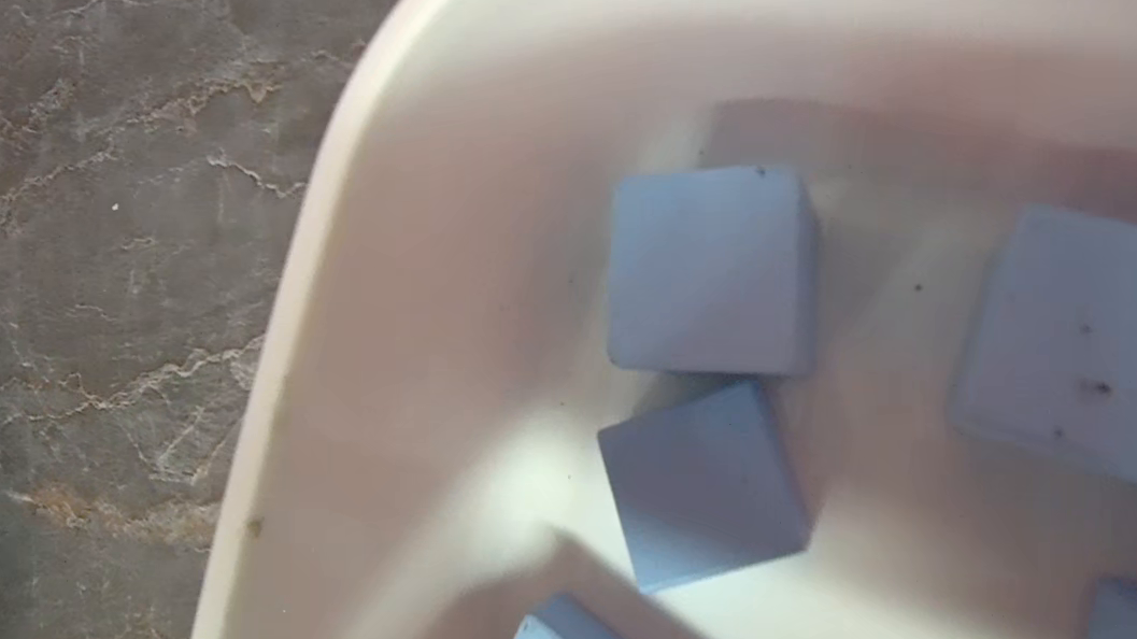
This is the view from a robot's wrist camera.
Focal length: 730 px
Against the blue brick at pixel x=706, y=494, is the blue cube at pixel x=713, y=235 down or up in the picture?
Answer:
up
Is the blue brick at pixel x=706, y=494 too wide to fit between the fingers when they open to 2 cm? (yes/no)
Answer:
yes
